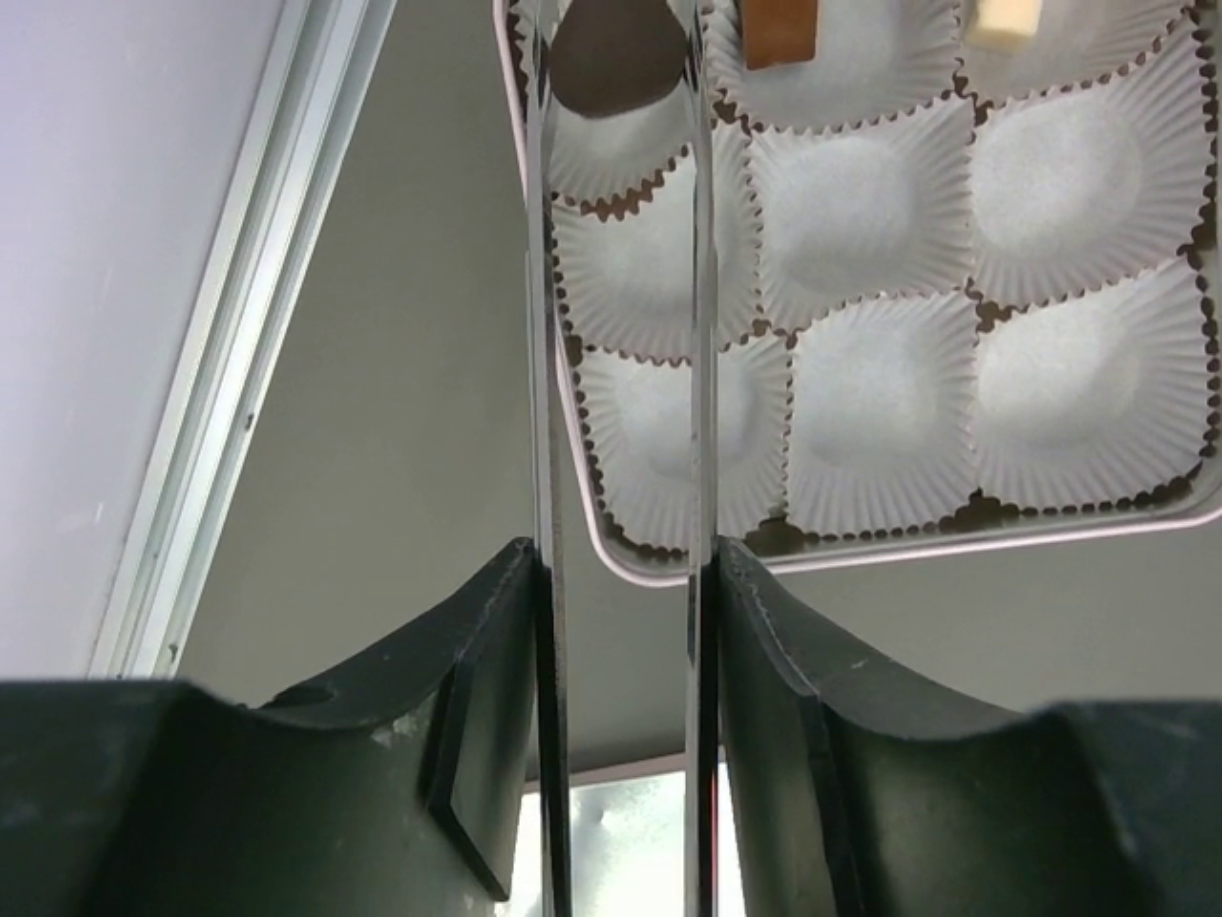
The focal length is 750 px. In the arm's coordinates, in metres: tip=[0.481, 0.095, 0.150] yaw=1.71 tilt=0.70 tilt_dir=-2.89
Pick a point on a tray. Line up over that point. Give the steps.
Tray: pixel (1186, 501)
Spot straight below the gripper: (659, 460)
Error right in the picture ≈ 0.151 m
Error up in the picture ≈ -0.005 m
Picture right, in the arm's axes = (cos(yaw), sin(yaw)) = (cos(1.71), sin(1.71)) = (-0.139, 0.990)
Picture up, in the arm's axes = (-sin(yaw), cos(yaw)) = (-0.990, -0.139)
Move = error right × picture right + error up × picture up = 0.151 × (-0.139, 0.990) + (-0.005) × (-0.990, -0.139) = (-0.016, 0.150) m
Goal = tip + move = (0.481, 0.095) + (-0.016, 0.150) = (0.465, 0.245) m
Distance to move = √((-0.016)² + 0.150²) = 0.151 m
Lined up to begin with (within 0.02 m)? 0.151 ≥ 0.02, so no
